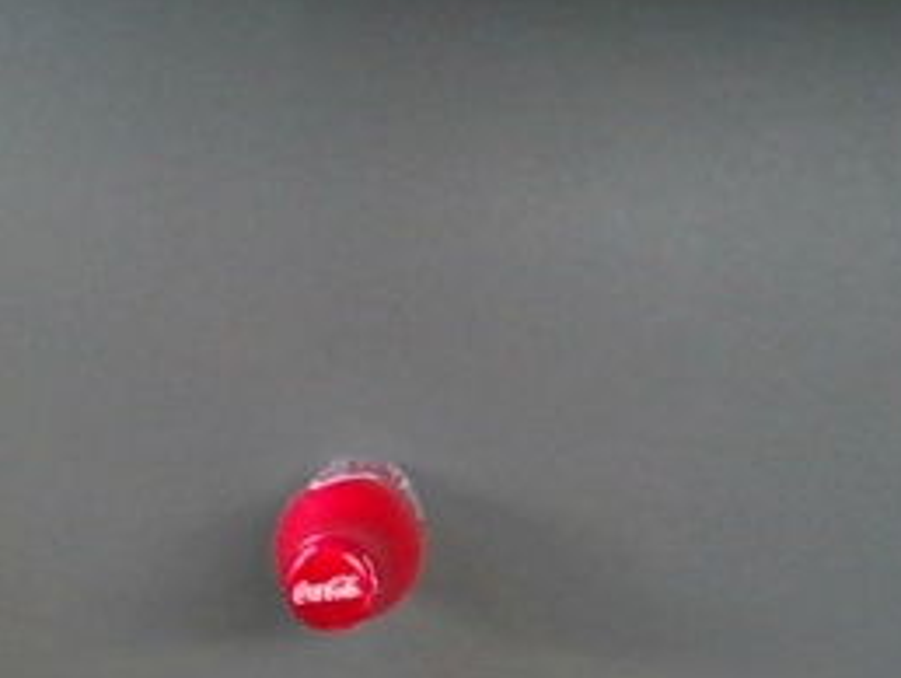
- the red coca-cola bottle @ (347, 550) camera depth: 40.1cm
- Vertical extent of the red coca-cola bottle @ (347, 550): 18.2cm
